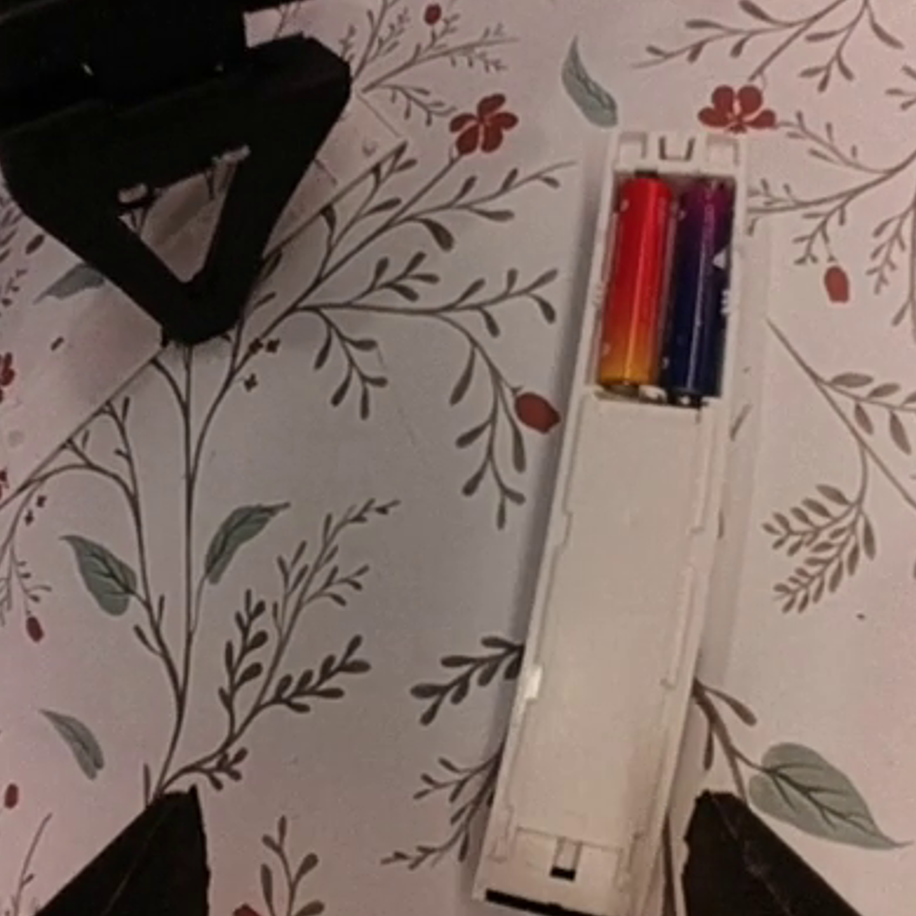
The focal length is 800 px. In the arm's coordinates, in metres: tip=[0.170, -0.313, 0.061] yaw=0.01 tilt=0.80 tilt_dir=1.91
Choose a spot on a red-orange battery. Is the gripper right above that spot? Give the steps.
Red-orange battery: pixel (642, 243)
Where the gripper would land: (511, 797)
Offset right in the image ≈ 0.028 m
Offset up in the image ≈ 0.099 m
Image right, in the arm's axes = (cos(yaw), sin(yaw)) = (cos(0.01), sin(0.01)) = (1.000, 0.010)
Image up, in the arm's axes = (-sin(yaw), cos(yaw)) = (-0.010, 1.000)
Move = offset right × image right + offset up × image up = 0.028 × (1.000, 0.010) + 0.099 × (-0.010, 1.000) = (0.027, 0.099) m
Goal = tip + move = (0.170, -0.313) + (0.027, 0.099) = (0.197, -0.214) m
Length of the move = √(0.027² + 0.099²) = 0.103 m
Lined up (within 0.02 m)? 0.103 ≥ 0.02, so no
